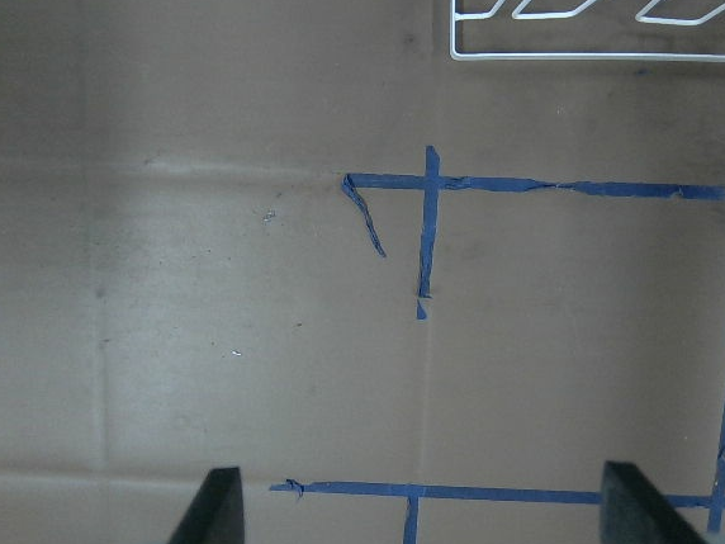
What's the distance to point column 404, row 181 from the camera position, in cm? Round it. 43 cm
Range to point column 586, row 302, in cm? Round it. 44 cm
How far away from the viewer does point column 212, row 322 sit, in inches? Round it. 18 in
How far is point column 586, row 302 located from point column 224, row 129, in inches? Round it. 12 in
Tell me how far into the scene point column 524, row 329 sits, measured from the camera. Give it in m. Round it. 0.44 m
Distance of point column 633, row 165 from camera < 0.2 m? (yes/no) no
